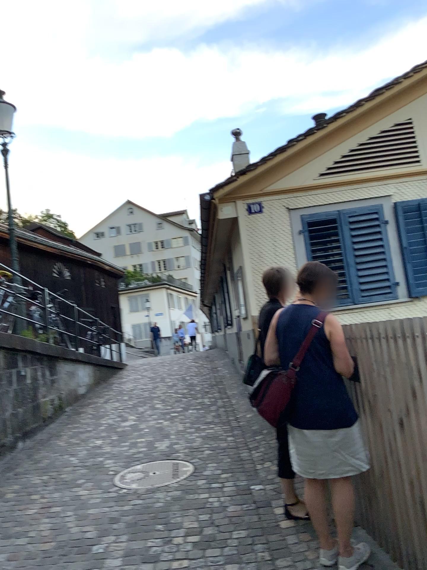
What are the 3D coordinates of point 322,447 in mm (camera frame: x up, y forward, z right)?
(-873, 2451, 570)

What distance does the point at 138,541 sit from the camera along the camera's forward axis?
2.98 metres

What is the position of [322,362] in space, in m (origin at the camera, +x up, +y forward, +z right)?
(-0.44, 2.50, 0.58)

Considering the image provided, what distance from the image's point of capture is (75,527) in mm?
3260

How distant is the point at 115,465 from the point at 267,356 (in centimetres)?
256

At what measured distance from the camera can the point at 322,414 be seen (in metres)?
2.47

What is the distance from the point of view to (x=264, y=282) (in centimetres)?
313

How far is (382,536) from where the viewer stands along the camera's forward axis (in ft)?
8.01

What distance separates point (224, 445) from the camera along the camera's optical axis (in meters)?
4.89

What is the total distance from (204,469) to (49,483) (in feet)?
4.48

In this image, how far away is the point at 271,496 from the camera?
3492 millimetres

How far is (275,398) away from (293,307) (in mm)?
508

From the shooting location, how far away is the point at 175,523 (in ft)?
10.4

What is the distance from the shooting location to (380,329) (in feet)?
7.21

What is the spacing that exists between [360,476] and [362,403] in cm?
49

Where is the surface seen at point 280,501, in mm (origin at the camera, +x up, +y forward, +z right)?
(-1578, 3363, 482)
